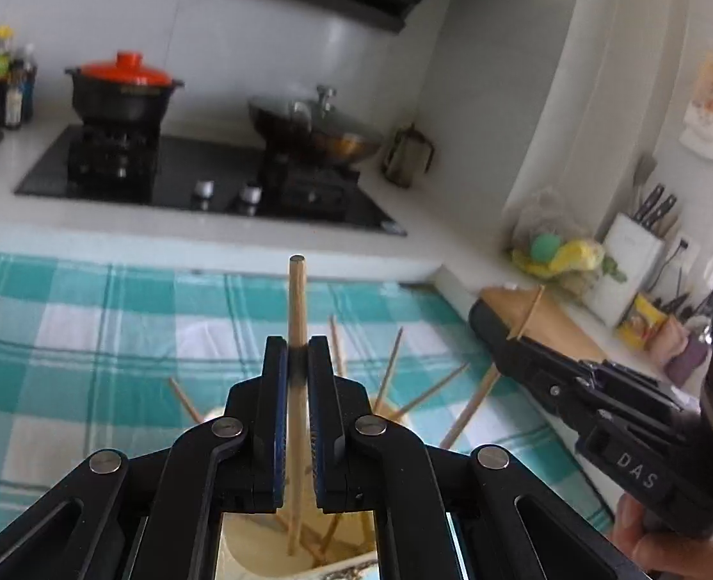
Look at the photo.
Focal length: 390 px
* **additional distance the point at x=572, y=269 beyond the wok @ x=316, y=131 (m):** 0.132
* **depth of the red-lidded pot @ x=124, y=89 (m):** 0.532
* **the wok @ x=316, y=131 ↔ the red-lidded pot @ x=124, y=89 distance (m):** 0.363
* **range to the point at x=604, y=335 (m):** 0.790
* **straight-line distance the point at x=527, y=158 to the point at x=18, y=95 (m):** 1.220
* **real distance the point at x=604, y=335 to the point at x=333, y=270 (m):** 0.652
